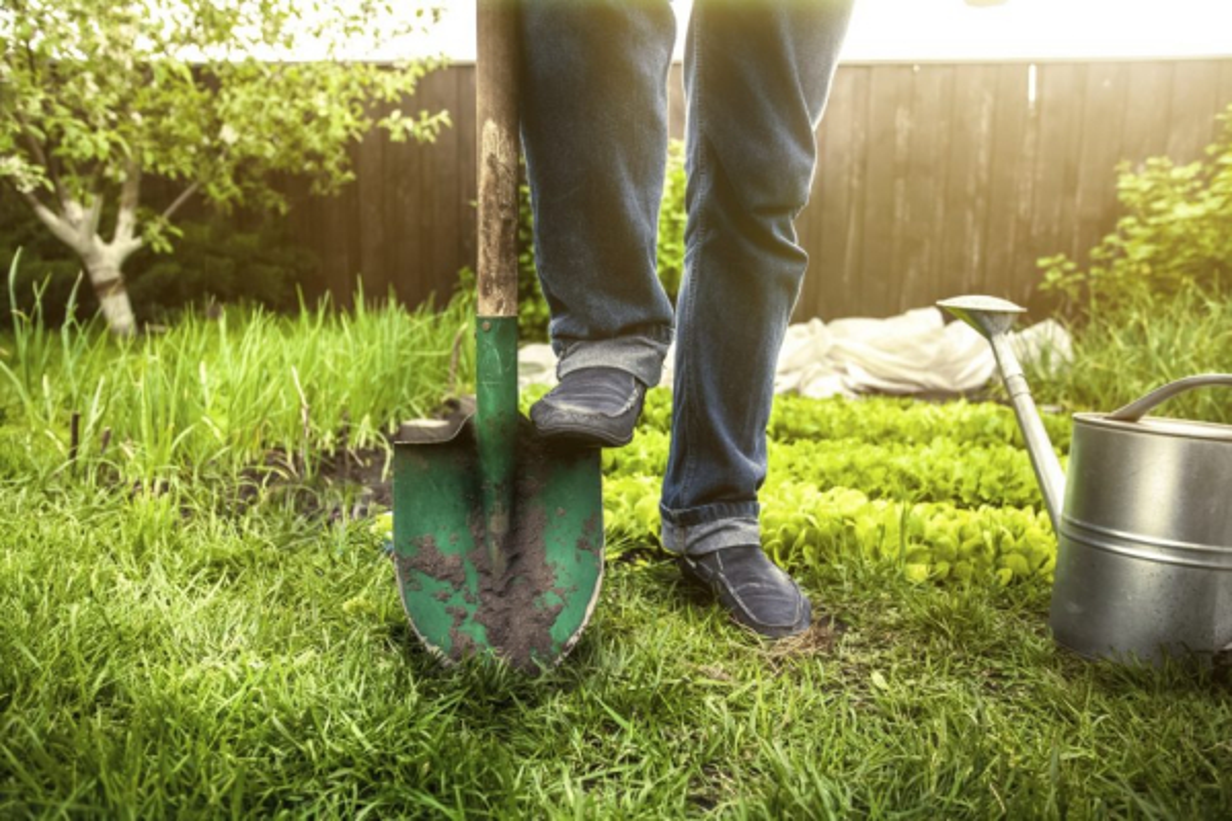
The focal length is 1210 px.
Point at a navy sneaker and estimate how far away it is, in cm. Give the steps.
Location: (752, 590)
Edge pixels: (680, 557), (807, 624)
Size in pixels = √((807 − 680)² + (624 − 557)²) = 144 px
Physical size ≈ 17.1 cm
Depth = focal length × physical size ÷ size in pixels = 1210 × 17.1 ÷ 144 = 143.7 cm
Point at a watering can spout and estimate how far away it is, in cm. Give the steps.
Location: (1017, 388)
Edge pixels: (978, 296), (1058, 532)
Size in pixels = √((1058 − 978)² + (532 − 296)²) = 249 px
Physical size ≈ 30.0 cm
Depth = focal length × physical size ÷ size in pixels = 1210 × 30.0 ÷ 249 = 145.8 cm
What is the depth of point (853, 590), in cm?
154.6
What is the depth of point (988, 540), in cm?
161.6
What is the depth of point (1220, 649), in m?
1.295
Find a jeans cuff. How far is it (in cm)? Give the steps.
Location: (619, 356)
Edge pixels: (561, 358), (666, 354)
Size in pixels = √((666 − 561)² + (358 − 354)²) = 105 px
Physical size ≈ 11.7 cm
Depth = focal length × physical size ÷ size in pixels = 1210 × 11.7 ÷ 105 = 134.8 cm
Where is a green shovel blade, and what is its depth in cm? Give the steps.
Location: (497, 526)
Edge pixels: (481, 317), (514, 666)
Size in pixels = √((514 − 481)² + (666 − 317)²) = 351 px
Physical size ≈ 36.6 cm
Depth = focal length × physical size ÷ size in pixels = 1210 × 36.6 ÷ 351 = 126.2 cm
